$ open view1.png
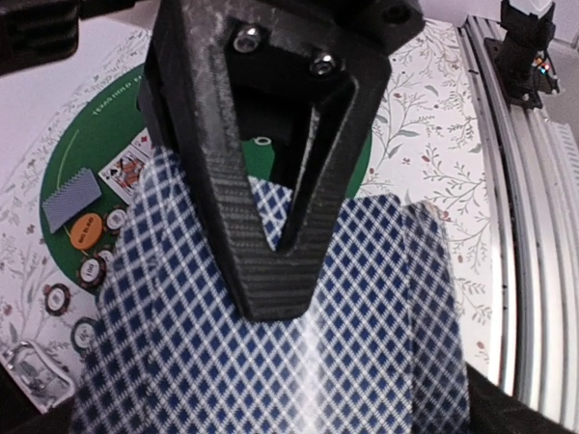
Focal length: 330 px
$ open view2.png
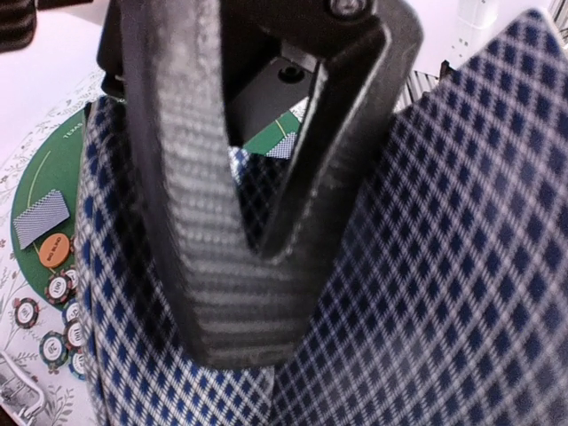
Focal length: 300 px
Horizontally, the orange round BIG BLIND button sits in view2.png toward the left.
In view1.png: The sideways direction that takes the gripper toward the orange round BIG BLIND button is left.
